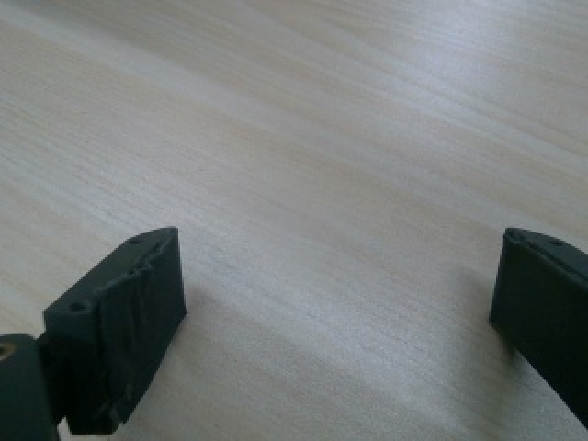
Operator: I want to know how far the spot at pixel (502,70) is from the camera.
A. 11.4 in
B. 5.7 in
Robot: B.
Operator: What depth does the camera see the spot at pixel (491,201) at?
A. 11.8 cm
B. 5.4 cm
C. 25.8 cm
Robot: A.
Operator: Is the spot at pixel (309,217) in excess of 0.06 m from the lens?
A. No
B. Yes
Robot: B.
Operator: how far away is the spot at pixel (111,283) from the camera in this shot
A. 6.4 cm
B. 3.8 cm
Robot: A.
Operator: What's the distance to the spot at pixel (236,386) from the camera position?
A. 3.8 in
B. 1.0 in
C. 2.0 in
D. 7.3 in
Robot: A.
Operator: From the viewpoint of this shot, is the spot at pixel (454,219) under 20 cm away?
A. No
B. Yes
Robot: B.
